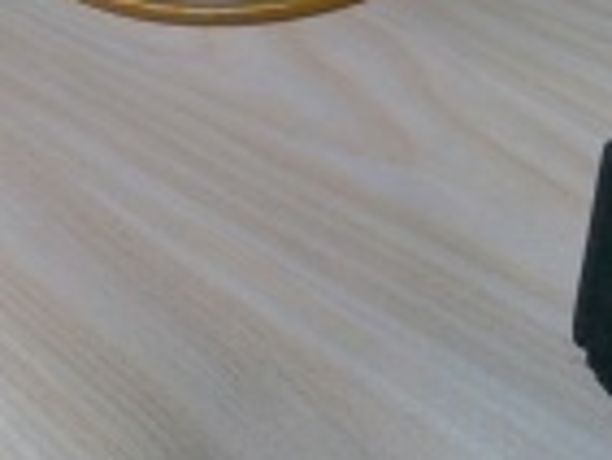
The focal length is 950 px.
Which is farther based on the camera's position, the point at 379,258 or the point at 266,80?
the point at 266,80

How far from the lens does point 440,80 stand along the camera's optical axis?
222mm

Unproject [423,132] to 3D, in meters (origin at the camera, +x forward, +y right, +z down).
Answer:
(0.214, 0.025, -0.022)

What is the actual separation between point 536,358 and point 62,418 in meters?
0.087

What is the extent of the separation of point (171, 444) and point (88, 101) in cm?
8.8

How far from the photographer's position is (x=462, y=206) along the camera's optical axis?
20.3 cm

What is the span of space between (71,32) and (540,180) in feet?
0.388

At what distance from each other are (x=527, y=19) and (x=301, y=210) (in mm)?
77

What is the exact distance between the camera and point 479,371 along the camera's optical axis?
7.15 inches

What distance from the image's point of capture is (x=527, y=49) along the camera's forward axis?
22.7 cm

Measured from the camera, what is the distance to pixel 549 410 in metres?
0.177

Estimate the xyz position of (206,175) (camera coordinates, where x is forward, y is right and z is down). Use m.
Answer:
(0.208, -0.022, -0.012)

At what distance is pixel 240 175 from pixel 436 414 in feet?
0.213

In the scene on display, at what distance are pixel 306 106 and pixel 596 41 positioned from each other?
0.069 meters

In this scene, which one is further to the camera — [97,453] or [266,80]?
[266,80]

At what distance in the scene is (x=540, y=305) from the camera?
18.9 cm

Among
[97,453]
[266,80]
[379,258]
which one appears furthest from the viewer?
[266,80]

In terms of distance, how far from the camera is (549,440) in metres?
0.174

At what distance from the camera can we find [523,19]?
232mm

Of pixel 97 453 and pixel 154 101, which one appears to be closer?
pixel 97 453

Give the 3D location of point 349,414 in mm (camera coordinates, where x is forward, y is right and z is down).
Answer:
(177, 7, 33)

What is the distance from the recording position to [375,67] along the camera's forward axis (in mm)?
225

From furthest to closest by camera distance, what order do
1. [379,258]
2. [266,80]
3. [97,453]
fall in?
[266,80] > [379,258] > [97,453]
